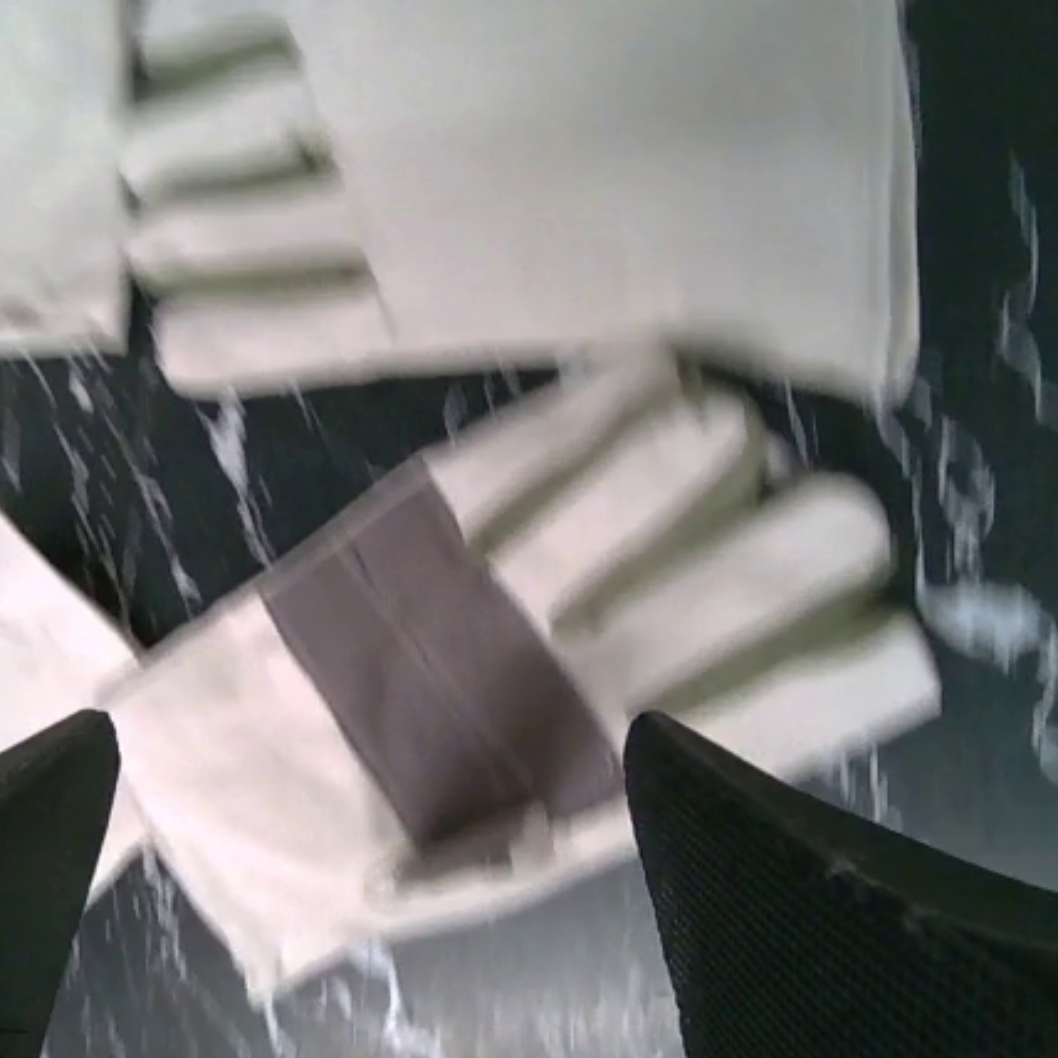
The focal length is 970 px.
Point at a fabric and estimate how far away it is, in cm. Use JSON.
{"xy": [498, 179], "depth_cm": 27.2}
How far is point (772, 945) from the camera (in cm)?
9.4
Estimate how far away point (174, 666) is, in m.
0.342
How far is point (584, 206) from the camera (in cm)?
26.4
